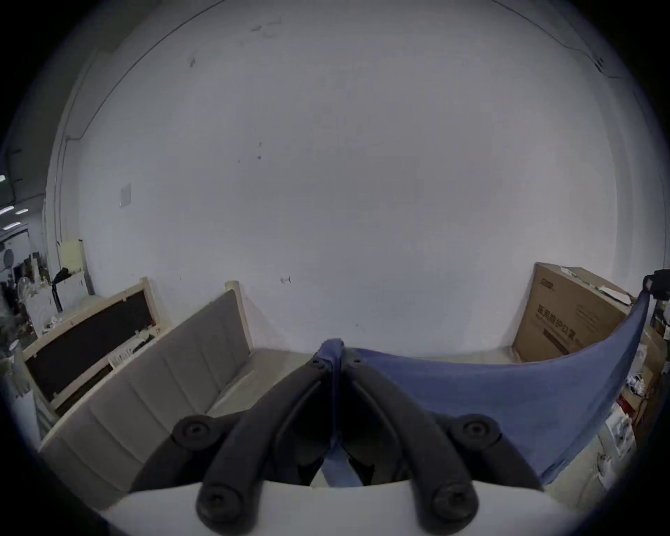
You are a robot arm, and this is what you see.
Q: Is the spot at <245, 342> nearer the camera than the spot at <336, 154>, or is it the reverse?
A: spot at <336, 154>
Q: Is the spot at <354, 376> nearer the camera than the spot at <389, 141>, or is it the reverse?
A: spot at <354, 376>
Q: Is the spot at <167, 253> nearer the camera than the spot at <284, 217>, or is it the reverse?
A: spot at <284, 217>
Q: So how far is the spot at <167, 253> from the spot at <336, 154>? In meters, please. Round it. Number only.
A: 1.10
